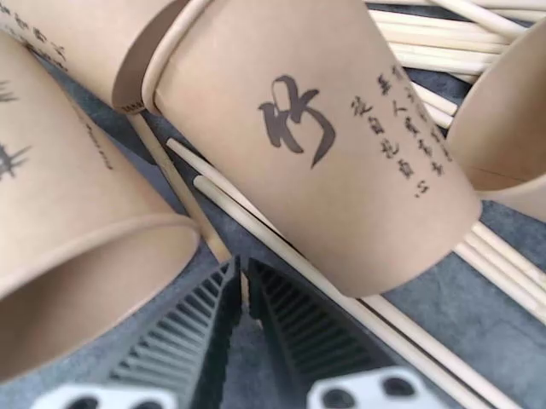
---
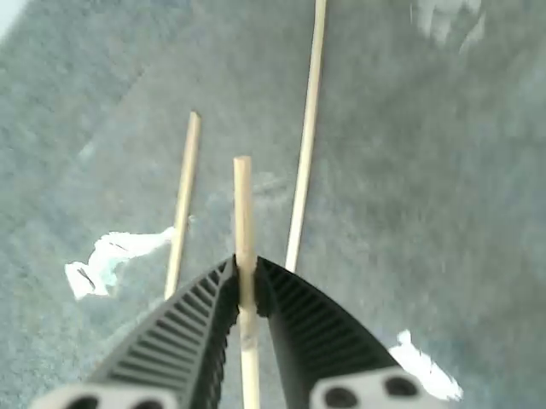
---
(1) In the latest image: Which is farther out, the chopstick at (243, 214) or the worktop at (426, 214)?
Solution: The worktop.
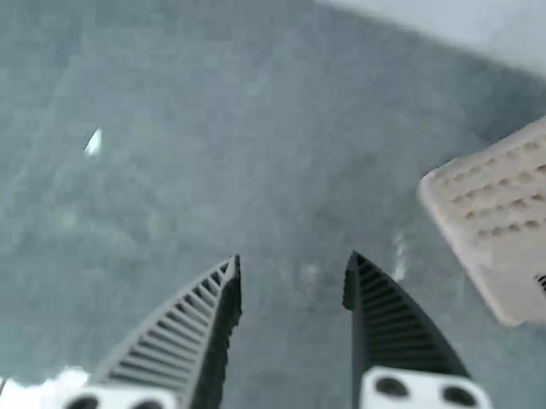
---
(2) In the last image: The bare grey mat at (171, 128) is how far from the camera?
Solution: Around 10.6 inches.
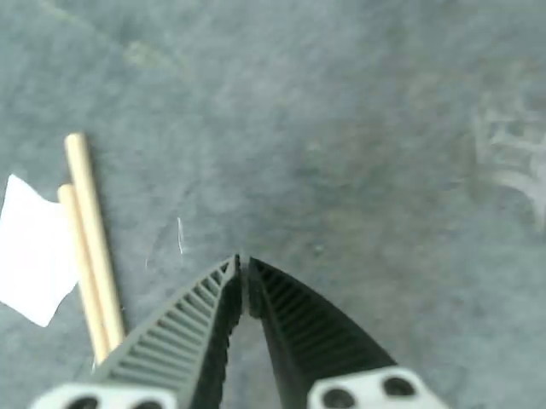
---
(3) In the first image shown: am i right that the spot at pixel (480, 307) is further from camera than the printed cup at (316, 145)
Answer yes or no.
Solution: Yes.
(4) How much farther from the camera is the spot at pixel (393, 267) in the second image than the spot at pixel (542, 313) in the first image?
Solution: 2.5 inches.
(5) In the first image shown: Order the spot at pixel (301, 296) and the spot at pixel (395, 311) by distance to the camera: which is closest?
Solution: The spot at pixel (301, 296).
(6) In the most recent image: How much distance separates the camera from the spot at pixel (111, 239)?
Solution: Around 5.6 inches.
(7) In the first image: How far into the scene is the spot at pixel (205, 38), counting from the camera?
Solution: Around 3.4 inches.
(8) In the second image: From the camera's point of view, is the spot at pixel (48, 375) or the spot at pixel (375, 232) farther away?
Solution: The spot at pixel (48, 375).
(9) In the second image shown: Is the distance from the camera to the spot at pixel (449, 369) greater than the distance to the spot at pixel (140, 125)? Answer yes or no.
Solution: No.
